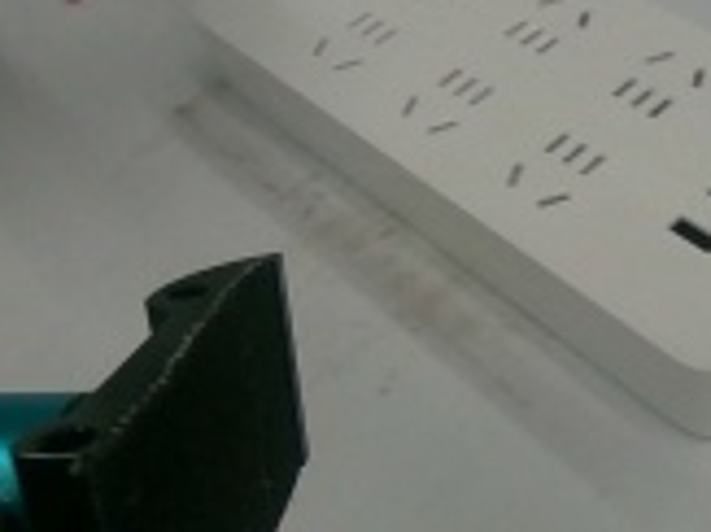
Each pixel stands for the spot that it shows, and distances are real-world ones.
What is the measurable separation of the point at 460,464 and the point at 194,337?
0.143m

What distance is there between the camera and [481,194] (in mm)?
237

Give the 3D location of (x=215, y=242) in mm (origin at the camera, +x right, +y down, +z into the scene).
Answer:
(-39, -6, 297)

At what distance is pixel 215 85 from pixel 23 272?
0.088 meters

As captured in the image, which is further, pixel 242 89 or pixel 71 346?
pixel 242 89

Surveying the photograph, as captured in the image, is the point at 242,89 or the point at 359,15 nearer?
the point at 359,15

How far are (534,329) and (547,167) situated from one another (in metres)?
0.041

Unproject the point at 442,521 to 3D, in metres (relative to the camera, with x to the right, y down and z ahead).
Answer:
(0.020, 0.059, 0.216)

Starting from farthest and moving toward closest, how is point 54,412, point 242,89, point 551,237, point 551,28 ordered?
point 242,89 > point 551,28 > point 551,237 > point 54,412

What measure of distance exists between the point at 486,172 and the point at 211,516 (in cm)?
16.4

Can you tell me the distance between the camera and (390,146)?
0.258m

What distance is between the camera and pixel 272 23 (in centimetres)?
30.6

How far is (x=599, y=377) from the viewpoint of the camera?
0.744 feet

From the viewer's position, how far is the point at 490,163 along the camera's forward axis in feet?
0.796

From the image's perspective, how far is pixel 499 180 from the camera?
0.238 meters

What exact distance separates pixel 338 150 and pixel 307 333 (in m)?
0.056

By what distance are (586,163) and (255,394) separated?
0.494 ft

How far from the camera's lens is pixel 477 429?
229 mm

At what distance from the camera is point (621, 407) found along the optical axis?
0.719 ft

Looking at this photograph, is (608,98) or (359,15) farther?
(359,15)

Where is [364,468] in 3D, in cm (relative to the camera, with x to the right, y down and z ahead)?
(0.3, 4.9, 23.2)

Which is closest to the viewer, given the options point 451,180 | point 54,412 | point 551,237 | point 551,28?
point 54,412

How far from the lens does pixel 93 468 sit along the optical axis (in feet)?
0.247
